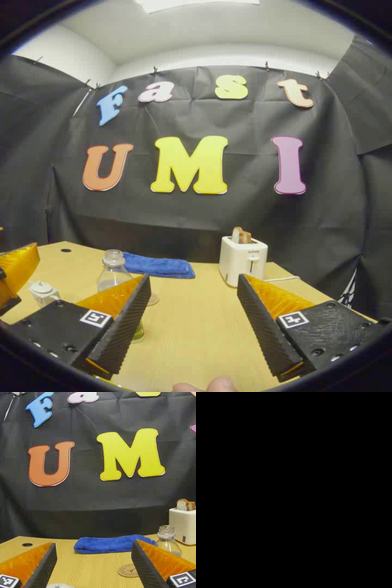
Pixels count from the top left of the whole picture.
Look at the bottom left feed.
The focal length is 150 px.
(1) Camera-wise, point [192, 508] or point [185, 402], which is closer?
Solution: Point [192, 508]
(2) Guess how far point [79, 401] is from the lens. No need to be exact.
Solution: Roughly 862 millimeters
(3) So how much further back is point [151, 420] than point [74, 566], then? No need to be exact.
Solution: Roughly 299 millimeters
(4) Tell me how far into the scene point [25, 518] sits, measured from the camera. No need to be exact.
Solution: Roughly 840 millimeters
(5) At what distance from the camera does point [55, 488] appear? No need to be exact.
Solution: Roughly 819 millimeters
